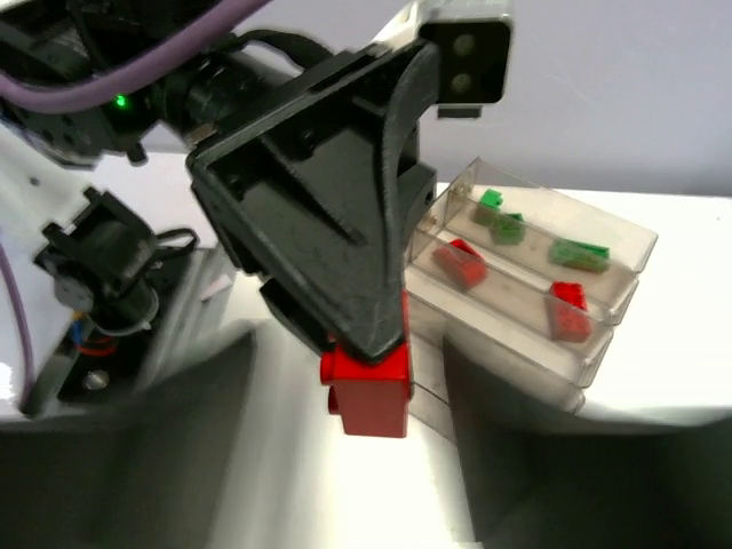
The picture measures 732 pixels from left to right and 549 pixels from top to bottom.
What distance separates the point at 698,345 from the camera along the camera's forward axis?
0.470m

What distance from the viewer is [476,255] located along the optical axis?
53.6cm

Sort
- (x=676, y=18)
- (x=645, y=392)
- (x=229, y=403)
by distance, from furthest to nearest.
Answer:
(x=676, y=18) → (x=645, y=392) → (x=229, y=403)

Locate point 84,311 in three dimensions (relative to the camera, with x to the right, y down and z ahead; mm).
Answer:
(-256, 28, 402)

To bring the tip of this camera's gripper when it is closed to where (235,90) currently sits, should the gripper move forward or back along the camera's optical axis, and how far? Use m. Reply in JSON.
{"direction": "forward", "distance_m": 0.031}

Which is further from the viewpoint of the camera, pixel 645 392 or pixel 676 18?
pixel 676 18

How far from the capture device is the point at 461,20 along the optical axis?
0.188 meters

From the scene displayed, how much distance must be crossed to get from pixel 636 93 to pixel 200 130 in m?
0.604

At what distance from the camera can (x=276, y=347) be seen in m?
0.466

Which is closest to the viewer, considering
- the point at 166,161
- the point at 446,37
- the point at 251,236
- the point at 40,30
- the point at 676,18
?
the point at 251,236

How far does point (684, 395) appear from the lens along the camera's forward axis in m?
0.434

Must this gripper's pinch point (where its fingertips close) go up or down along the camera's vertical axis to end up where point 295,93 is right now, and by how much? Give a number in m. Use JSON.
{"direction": "up", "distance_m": 0.083}

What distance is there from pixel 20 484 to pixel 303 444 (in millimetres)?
378

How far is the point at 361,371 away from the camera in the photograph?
11.8 centimetres

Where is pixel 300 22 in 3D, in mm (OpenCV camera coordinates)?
(-78, -307, 526)

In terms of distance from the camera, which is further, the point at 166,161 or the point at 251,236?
the point at 166,161

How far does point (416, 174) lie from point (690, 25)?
50.9cm

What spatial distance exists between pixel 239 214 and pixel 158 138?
62.8cm

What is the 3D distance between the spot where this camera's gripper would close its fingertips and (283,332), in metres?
0.340

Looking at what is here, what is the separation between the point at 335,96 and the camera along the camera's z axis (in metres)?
0.155

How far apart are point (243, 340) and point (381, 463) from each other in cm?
30.7

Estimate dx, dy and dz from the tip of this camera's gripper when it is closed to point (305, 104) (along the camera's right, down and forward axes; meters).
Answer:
(-0.014, -0.076, 0.000)

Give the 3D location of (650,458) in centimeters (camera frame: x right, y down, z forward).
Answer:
(2.3, 1.5, 3.6)

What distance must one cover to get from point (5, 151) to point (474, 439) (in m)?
0.401

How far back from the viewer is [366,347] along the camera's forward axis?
0.116m

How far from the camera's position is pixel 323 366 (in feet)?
0.402

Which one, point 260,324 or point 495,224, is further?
point 495,224
